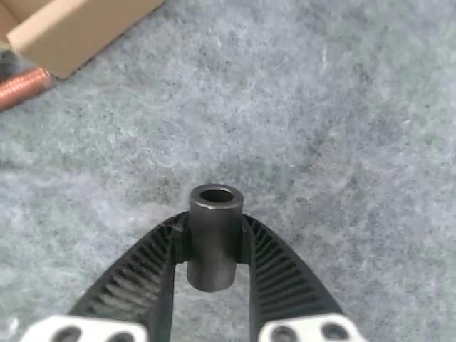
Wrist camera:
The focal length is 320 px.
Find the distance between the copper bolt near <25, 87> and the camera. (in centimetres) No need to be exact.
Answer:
approximately 13 centimetres
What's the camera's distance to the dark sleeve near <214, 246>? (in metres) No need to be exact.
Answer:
approximately 0.11 metres
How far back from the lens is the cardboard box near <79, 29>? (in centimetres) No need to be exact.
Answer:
approximately 11 centimetres
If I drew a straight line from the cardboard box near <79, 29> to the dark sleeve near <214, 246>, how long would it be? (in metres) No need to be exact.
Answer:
approximately 0.09 metres
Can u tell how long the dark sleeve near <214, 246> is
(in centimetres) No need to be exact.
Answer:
approximately 4 centimetres
